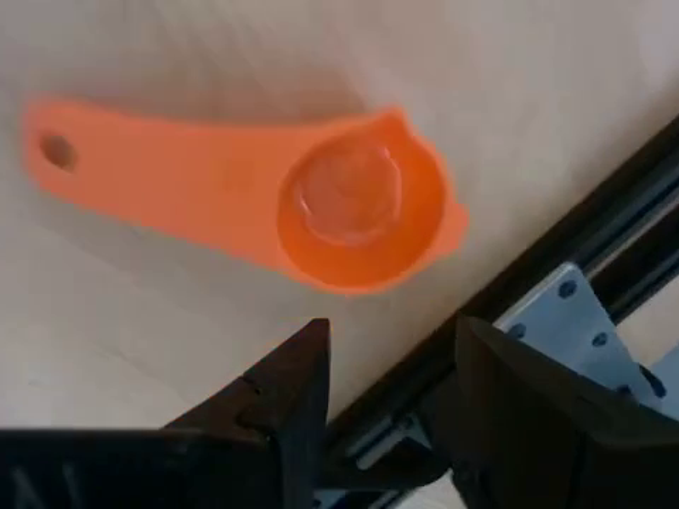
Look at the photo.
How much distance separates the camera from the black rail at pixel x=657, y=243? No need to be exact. Approx. 23cm.
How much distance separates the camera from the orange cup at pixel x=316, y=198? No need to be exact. Approx. 17cm.
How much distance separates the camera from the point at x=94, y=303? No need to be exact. Approx. 16cm.
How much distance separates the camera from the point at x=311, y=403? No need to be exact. Approx. 8cm.
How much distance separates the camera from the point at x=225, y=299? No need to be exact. Approx. 18cm.
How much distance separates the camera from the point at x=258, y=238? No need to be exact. Approx. 14cm.
